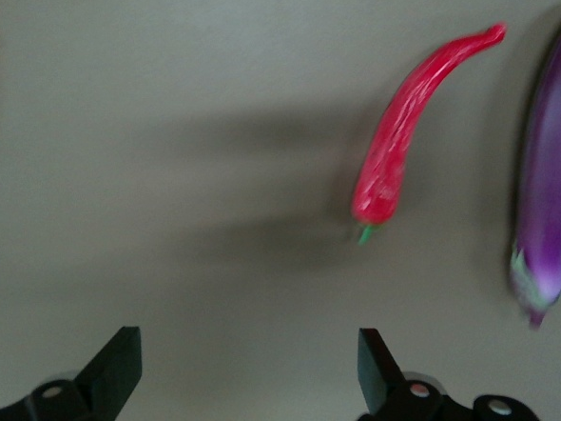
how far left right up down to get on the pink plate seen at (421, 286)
pink plate not found
